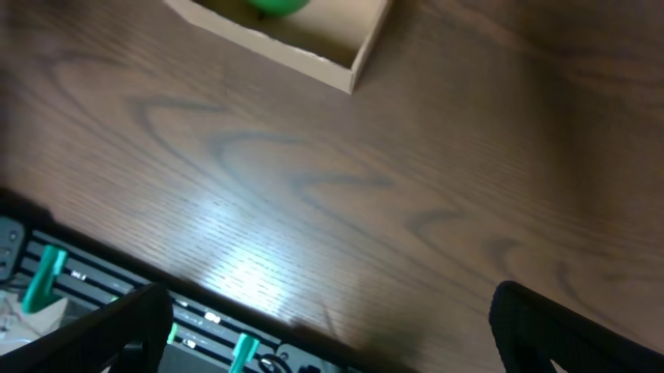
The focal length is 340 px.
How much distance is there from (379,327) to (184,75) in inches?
14.01

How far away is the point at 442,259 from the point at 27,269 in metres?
0.46

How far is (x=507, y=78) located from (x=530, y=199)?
133mm

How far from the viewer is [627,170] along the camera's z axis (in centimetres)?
35.9

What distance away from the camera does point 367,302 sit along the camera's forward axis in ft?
1.25

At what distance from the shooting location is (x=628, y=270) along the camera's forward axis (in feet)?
1.21

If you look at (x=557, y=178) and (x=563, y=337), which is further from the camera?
(x=557, y=178)

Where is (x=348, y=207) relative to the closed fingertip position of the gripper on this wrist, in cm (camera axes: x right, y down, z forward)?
(2.1, -1.0, 27.7)

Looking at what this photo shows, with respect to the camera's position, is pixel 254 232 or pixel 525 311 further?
pixel 254 232

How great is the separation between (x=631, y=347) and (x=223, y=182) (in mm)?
360

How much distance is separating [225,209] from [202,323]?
129 mm

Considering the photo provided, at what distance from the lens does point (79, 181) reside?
1.242 feet

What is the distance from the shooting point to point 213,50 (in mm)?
360

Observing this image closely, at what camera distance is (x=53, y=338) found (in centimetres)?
6.2

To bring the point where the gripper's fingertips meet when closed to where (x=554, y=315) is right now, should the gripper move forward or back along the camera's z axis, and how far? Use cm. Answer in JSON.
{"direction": "back", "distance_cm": 2.5}

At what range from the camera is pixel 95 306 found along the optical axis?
37.5cm

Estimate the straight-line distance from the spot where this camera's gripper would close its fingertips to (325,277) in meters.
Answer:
0.29

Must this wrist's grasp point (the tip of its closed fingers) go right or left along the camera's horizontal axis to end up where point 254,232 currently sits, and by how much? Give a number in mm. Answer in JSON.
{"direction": "left", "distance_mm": 83}

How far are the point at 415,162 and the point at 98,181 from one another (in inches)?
14.02

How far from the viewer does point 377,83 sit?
0.36 m

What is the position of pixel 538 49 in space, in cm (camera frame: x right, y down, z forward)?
(22.0, -14.3, 35.0)

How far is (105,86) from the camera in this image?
14.45 inches

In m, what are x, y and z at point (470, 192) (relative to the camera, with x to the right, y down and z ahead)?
(0.154, 0.008, 0.366)

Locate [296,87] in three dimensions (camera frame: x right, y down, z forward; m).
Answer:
(-0.035, -0.105, 0.361)

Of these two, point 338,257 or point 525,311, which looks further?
point 338,257
